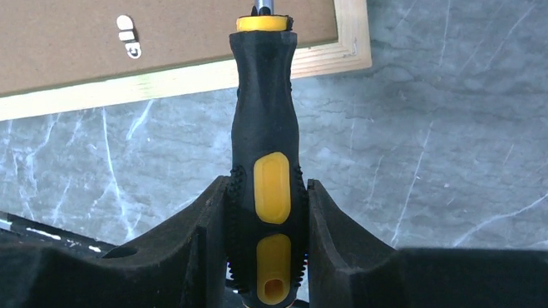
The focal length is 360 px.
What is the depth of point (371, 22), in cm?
18.7
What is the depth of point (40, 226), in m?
0.302
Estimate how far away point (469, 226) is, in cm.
22.8
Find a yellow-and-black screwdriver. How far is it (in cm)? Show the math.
Pixel: (266, 194)
Opposite edges: (232, 127), (298, 127)
Span in the image = 298 - 232 = 66 px
Real span ~ 2.2 cm
Distance = focal length * real span / span in the image = 360 * 2.2 / 66 = 12.0 cm
